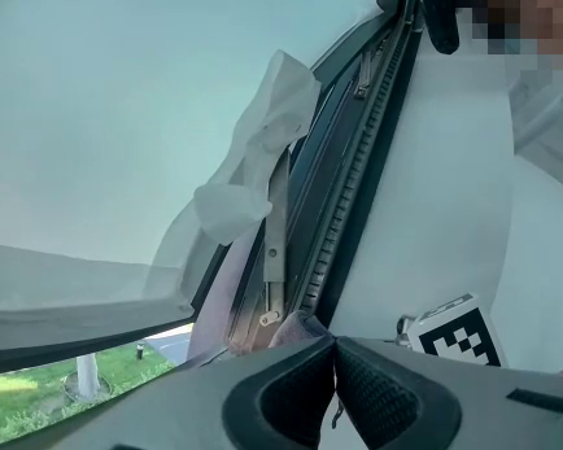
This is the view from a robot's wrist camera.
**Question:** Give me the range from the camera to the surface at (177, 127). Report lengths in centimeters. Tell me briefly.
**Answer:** From where the picture was taken, the surface at (177, 127) is about 19.5 cm away.

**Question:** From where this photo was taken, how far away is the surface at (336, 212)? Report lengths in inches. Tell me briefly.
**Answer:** Relative to the camera, the surface at (336, 212) sits at a depth of 9.8 in.

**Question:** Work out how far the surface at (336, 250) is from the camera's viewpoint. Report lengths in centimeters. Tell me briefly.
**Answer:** The distance from the camera to the surface at (336, 250) is 26.7 cm.

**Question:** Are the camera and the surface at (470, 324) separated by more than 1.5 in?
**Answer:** yes

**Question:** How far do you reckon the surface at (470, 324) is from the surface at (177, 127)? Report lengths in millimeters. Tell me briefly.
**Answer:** distance from the surface at (470, 324) to the surface at (177, 127) is roughly 316 mm

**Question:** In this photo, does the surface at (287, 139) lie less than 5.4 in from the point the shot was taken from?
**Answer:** no

